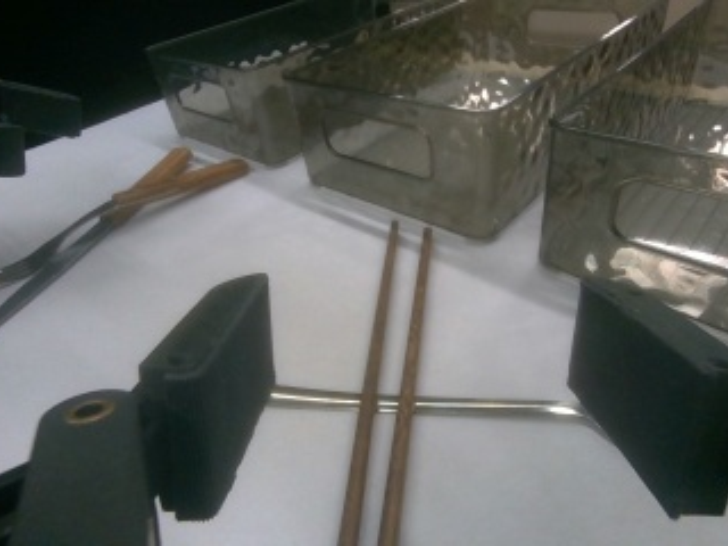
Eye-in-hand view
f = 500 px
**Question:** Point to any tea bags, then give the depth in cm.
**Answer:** no tea bags visible

